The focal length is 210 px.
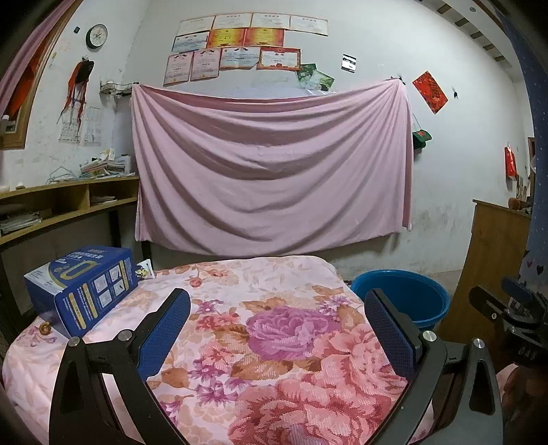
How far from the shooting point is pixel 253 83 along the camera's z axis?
105.0 centimetres

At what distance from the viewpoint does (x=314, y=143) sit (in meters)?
1.120

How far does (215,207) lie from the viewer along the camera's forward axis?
44.49 inches

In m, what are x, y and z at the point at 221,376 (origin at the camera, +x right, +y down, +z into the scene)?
(-0.052, 0.142, 0.165)

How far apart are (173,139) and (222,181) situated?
1.344 feet

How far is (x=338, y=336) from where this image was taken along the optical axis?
0.756 ft

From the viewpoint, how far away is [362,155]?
3.747ft

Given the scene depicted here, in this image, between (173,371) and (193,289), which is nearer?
(173,371)

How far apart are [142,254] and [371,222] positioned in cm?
153.7

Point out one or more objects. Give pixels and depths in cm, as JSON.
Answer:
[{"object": "bed", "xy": [291, 342], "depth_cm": 21.9}]

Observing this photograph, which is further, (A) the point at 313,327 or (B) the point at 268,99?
(B) the point at 268,99

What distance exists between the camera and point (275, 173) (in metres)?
1.149

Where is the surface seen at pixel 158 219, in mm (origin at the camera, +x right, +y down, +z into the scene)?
(-680, -65, 1090)

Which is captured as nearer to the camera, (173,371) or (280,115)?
(173,371)

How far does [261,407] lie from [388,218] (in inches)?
52.11

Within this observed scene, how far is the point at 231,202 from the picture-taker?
1.151 m

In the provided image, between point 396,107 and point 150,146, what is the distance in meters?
1.581

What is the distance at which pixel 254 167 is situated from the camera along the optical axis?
112.4cm
